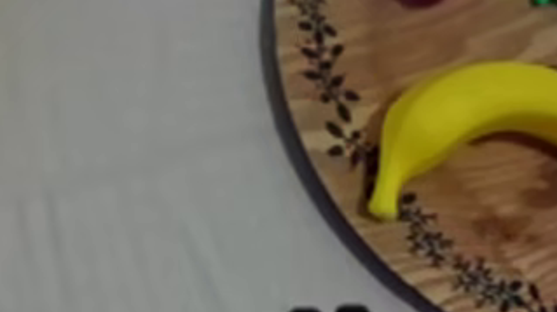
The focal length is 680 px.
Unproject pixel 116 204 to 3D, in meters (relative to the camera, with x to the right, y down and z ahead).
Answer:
(-0.070, 0.020, 0.286)

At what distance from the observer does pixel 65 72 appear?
0.301 m

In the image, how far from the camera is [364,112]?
31.2 cm

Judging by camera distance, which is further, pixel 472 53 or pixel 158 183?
pixel 472 53

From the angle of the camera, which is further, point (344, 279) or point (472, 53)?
point (472, 53)

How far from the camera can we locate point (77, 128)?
0.294m

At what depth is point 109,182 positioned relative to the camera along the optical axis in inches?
11.36

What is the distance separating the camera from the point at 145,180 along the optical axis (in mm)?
292

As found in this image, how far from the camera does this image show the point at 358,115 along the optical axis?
310 millimetres

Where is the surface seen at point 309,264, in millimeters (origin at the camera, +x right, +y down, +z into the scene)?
(14, 47, 293)

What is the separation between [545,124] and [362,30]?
0.101m

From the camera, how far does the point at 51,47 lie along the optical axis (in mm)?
304

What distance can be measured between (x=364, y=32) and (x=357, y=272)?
0.387ft

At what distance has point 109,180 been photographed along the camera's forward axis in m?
0.289

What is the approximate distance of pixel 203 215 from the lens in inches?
11.47

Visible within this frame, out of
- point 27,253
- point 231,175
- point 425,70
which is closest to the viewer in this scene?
point 27,253

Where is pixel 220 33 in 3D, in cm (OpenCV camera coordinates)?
(-2.8, -5.9, 32.3)

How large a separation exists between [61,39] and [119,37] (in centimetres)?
2.8

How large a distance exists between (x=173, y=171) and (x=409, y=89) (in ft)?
0.365

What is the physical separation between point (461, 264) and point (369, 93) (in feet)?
0.298

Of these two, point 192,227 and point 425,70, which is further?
point 425,70

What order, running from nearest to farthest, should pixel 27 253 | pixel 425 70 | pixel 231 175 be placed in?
1. pixel 27 253
2. pixel 231 175
3. pixel 425 70

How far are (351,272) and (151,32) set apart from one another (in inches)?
5.78
